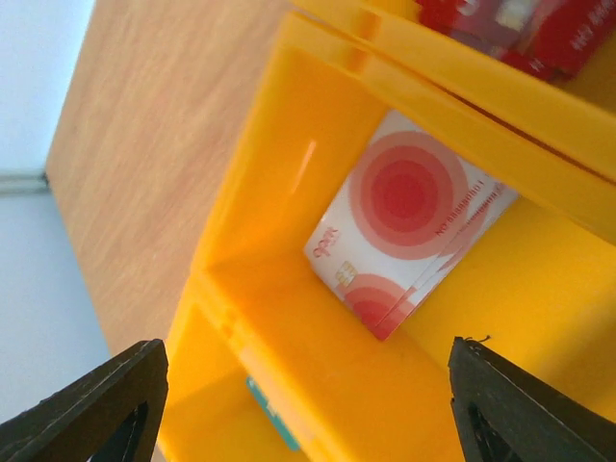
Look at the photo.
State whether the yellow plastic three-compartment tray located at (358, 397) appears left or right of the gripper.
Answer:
Right
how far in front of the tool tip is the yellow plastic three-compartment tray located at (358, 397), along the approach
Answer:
0.033 m
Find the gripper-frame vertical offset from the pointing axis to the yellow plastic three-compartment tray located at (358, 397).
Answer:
Down: 0.051 m
